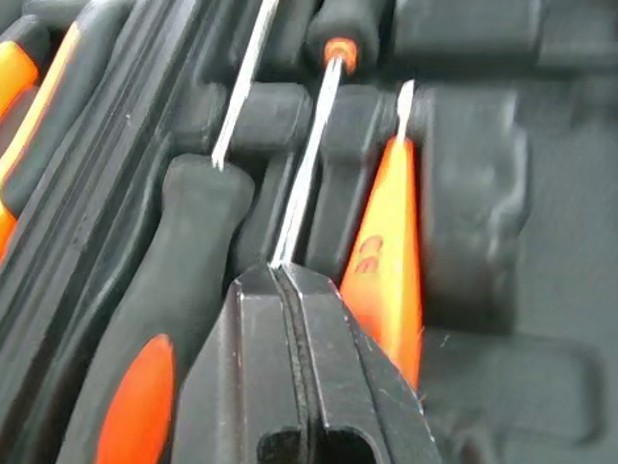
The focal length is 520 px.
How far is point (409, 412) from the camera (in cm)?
8.9
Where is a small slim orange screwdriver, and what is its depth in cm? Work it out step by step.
Position in the image: (387, 246)
Edge pixels: (350, 255), (418, 253)
Apparent size = √((418 - 350)² + (255 - 253)²) = 68 px
Real size ≈ 1.3 cm
Depth = focal length × real size / apparent size = 520 × 1.3 / 68 = 9.9 cm
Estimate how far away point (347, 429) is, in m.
0.076
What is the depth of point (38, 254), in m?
0.117
